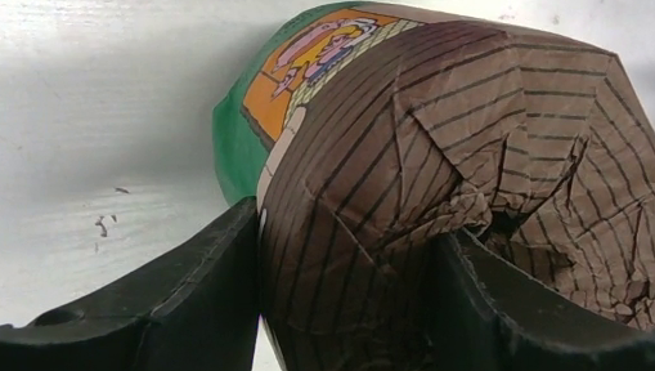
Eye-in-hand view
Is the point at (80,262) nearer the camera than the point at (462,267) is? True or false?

false

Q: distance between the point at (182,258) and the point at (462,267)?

5.0 cm

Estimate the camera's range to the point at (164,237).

24.3 cm

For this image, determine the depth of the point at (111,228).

23.1 cm

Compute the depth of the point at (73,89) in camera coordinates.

21.1 cm

